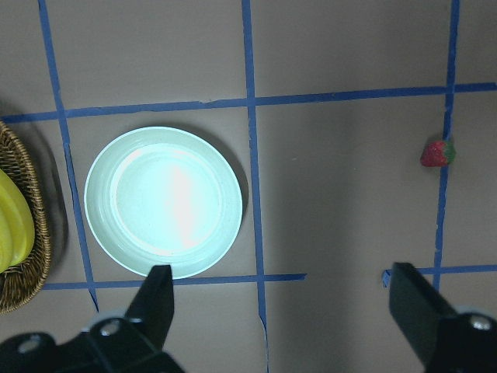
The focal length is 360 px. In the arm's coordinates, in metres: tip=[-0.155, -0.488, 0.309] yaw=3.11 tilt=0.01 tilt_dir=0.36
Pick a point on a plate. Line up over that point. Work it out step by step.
Plate: pixel (163, 194)
Spot straight below the gripper: (271, 165)
Offset right in the image ≈ -0.138 m
Offset up in the image ≈ -0.036 m
Image right, in the arm's axes = (cos(yaw), sin(yaw)) = (cos(3.11), sin(3.11)) = (-1.000, 0.032)
Image up, in the arm's axes = (-sin(yaw), cos(yaw)) = (-0.032, -1.000)
Move = offset right · image right + offset up · image up = -0.138 · (-1.000, 0.032) + (-0.036) · (-0.032, -1.000) = (0.139, 0.032) m
New position = tip + move = (-0.155, -0.488) + (0.139, 0.032) = (-0.016, -0.456) m
Length of the move = √(0.139² + 0.032²) = 0.143 m
Lined up to begin with (within 0.02 m)? 0.143 ≥ 0.02, so no
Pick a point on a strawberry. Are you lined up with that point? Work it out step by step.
Strawberry: pixel (439, 153)
Spot straight below the gripper: (271, 165)
Offset right in the image ≈ 0.194 m
Offset up in the image ≈ 0.016 m
Image right, in the arm's axes = (cos(yaw), sin(yaw)) = (cos(3.11), sin(3.11)) = (-1.000, 0.032)
Image up, in the arm's axes = (-sin(yaw), cos(yaw)) = (-0.032, -1.000)
Move = offset right · image right + offset up · image up = 0.194 · (-1.000, 0.032) + 0.016 · (-0.032, -1.000) = (-0.195, -0.010) m
New position = tip + move = (-0.155, -0.488) + (-0.195, -0.010) = (-0.350, -0.498) m
Length of the move = √((-0.195)² + (-0.010)²) = 0.195 m
Lined up (within 0.02 m)? 0.195 ≥ 0.02, so no
